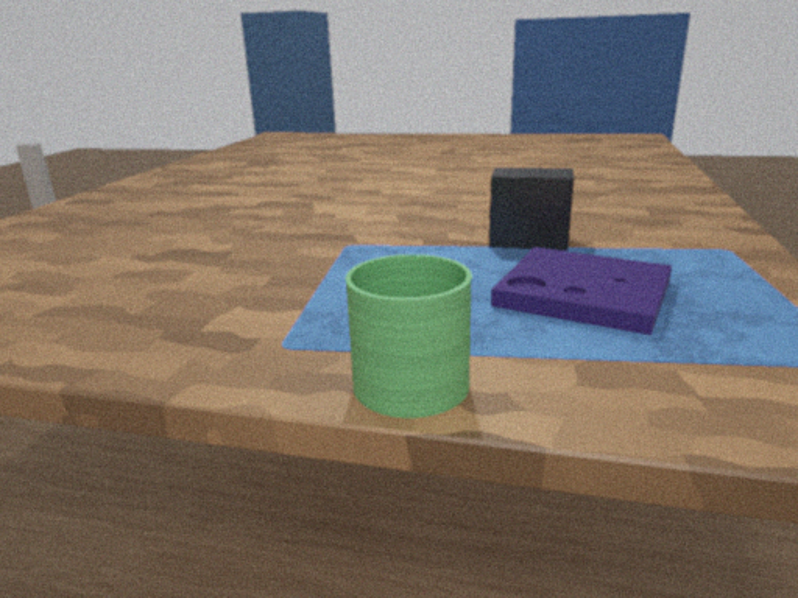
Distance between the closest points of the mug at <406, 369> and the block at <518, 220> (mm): 216 mm
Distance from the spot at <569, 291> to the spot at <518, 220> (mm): 155 mm
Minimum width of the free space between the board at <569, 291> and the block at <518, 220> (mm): 42 mm
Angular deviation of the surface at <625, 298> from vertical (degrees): 90°
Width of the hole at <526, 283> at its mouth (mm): 32 mm
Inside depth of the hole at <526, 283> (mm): 6 mm
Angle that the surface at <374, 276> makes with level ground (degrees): 90°
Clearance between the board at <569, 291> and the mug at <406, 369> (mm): 72 mm
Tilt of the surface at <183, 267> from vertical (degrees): 90°
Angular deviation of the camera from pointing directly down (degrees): 67°
